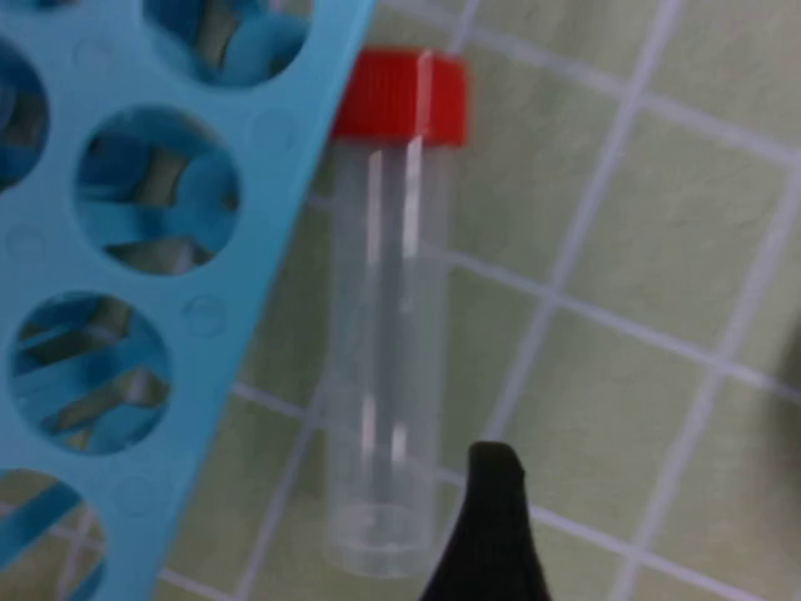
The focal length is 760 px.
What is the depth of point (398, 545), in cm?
17.7
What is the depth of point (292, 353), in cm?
17.7
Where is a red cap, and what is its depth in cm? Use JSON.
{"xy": [404, 94], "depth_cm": 14.2}
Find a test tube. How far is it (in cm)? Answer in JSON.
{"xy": [398, 130], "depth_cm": 14.3}
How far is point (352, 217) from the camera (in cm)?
17.1
